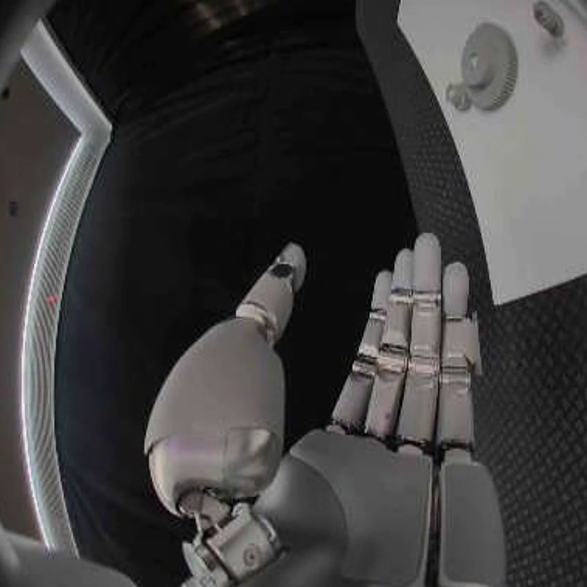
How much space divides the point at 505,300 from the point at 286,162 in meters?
0.727

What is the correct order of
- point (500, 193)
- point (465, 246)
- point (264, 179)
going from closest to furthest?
point (500, 193)
point (465, 246)
point (264, 179)

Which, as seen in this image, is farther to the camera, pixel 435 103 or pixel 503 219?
pixel 435 103

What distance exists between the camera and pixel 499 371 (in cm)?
12.1

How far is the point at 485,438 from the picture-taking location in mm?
129

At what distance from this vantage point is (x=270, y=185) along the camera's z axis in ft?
2.240

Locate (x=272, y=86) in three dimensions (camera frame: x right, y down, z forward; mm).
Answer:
(-123, -795, 843)

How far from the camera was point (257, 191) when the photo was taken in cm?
68.3

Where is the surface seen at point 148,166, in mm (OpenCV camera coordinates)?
(-693, -480, 819)

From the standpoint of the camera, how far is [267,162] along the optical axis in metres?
0.715

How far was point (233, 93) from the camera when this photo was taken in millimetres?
865

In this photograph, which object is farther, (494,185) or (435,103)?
(435,103)

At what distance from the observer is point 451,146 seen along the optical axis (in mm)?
166

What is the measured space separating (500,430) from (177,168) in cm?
108.2

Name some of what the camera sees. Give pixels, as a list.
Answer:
- gear [488,64]
- board [566,170]

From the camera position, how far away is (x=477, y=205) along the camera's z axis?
0.136 m

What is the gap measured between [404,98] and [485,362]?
0.314 meters

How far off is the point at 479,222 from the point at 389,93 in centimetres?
28.9
